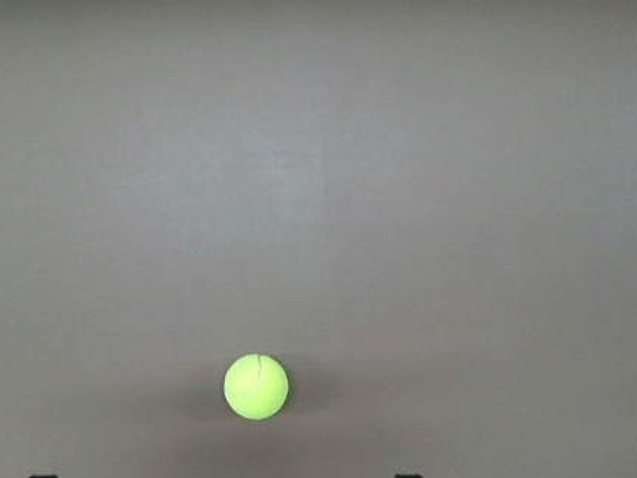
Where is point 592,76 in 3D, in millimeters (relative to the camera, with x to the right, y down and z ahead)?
(272, -161, 602)

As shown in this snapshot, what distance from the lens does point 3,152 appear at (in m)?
0.56

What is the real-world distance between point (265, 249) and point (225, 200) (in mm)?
63

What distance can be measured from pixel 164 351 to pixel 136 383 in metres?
0.04

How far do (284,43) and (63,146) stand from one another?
24.8 cm

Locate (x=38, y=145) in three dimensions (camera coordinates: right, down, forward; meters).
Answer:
(-0.287, -0.096, 0.561)

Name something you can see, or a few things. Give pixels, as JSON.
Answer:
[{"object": "ball", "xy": [254, 388]}]

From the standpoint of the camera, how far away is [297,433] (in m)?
0.58

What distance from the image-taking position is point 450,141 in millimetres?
591

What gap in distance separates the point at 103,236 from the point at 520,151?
43.1cm

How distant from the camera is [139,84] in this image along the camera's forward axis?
571mm

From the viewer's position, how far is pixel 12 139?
1.831 ft

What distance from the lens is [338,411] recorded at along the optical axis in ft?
1.92

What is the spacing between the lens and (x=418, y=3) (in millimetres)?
592

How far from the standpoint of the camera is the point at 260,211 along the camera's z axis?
0.57 metres
